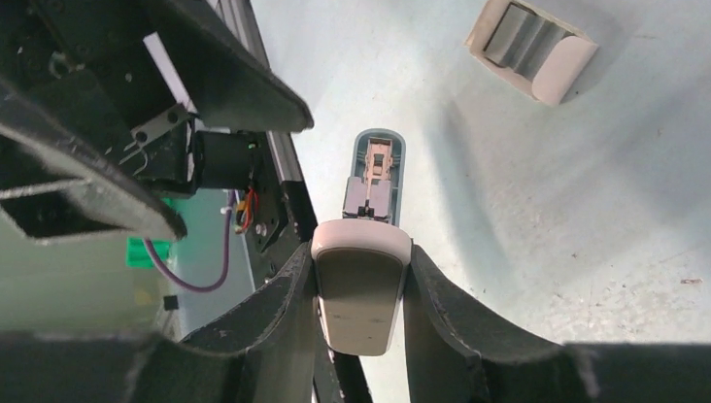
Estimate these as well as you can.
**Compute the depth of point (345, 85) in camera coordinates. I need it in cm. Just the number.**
33.7

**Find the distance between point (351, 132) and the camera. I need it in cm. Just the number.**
32.8

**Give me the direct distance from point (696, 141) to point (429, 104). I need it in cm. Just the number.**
14.1

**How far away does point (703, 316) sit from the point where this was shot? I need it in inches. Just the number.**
5.5

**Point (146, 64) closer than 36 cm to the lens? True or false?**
true

